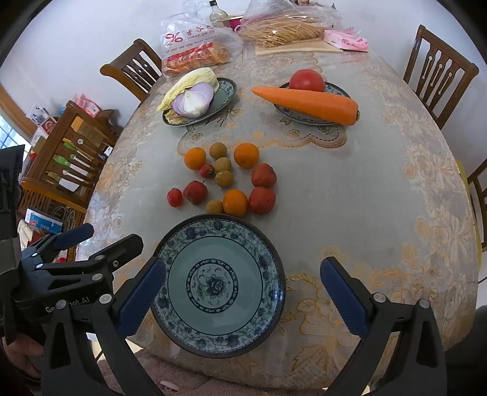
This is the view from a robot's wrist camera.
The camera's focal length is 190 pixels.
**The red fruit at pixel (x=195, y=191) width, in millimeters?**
31

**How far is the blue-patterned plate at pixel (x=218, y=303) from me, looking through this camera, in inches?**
7.8

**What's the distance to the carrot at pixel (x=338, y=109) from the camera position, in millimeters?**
212

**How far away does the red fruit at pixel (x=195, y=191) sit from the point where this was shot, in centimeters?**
24.3

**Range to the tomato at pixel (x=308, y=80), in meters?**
0.255

